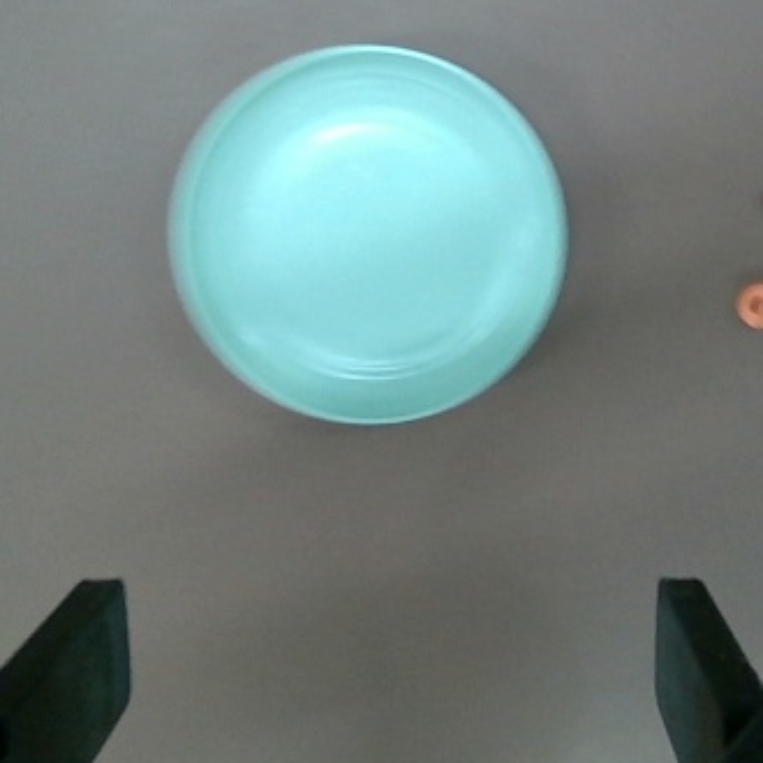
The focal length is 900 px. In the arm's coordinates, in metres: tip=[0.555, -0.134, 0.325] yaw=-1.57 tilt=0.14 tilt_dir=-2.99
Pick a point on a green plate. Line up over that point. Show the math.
Green plate: pixel (368, 225)
Going straight down, the gripper lands at: (418, 240)
Error right in the picture ≈ -0.026 m
Error up in the picture ≈ 0.008 m
Picture right, in the arm's axes = (cos(yaw), sin(yaw)) = (cos(-1.57), sin(-1.57)) = (0.001, -1.000)
Picture up, in the arm's axes = (-sin(yaw), cos(yaw)) = (1.000, 0.001)
Move = error right * picture right + error up * picture up = -0.026 * (0.001, -1.000) + 0.008 * (1.000, 0.001) = (0.008, 0.026) m
New position = tip + move = (0.555, -0.134) + (0.008, 0.026) = (0.563, -0.108) m
Distance to move = sqrt(0.008^2 + 0.026^2) = 0.027 m
Already lined up (within 0.02 m)? 0.027 >= 0.02, so no
